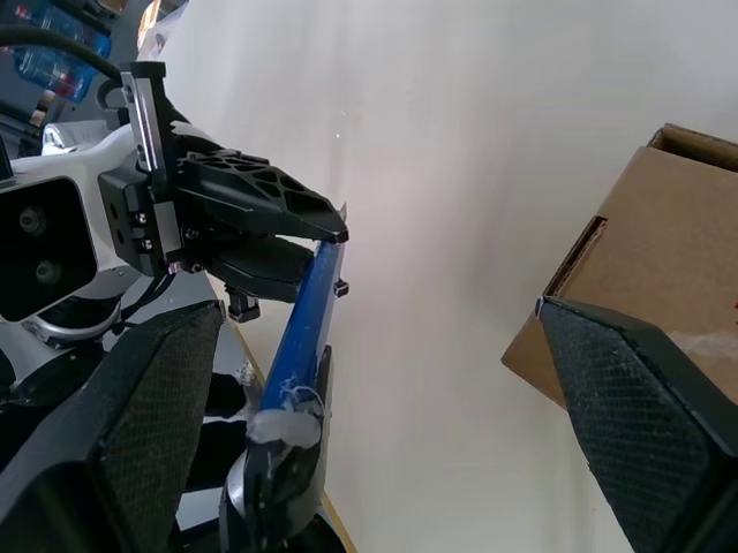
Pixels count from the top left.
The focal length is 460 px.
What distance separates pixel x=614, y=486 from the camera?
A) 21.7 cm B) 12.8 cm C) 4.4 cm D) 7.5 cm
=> D)
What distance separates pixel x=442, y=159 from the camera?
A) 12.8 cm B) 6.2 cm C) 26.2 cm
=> C)
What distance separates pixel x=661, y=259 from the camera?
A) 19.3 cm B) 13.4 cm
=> B)
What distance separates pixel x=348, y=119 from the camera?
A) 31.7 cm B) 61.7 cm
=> A)
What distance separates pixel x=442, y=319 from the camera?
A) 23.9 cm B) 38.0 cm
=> A)
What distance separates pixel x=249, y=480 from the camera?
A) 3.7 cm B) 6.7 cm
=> B)
